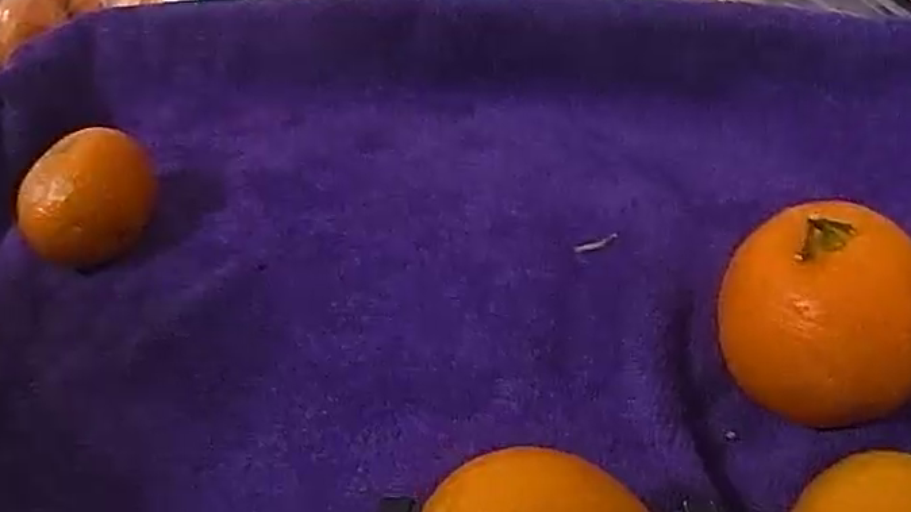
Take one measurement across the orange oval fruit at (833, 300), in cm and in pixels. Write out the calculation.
Physical size ~ 4.1 cm
Endpoints: (794, 420), (865, 206)
Apparent size = sqrt((865 - 794)**2 + (420 - 206)**2) = 225 px
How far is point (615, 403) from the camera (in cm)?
16.2
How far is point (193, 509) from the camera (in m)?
0.155
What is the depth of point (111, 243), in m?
0.205
